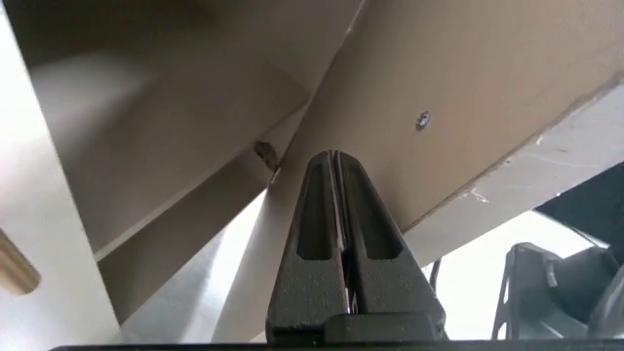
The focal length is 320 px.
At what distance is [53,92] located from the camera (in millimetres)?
350

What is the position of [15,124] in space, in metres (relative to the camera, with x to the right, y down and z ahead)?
(-0.110, -0.020, 0.115)

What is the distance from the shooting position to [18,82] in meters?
0.108

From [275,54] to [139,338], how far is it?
0.576 m

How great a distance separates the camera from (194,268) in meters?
0.699

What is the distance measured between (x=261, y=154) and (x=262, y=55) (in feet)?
0.613

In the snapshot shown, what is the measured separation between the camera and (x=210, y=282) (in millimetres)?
701

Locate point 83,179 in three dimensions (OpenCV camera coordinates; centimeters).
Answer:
(-23.0, 0.1, 31.4)

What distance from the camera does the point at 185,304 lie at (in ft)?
2.150

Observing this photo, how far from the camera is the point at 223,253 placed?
746mm

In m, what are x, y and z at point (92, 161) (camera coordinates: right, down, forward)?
(-0.230, -0.019, 0.327)

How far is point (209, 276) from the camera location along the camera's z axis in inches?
27.78

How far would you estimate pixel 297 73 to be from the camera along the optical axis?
49.6 centimetres

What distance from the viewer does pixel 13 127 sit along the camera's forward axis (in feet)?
0.378
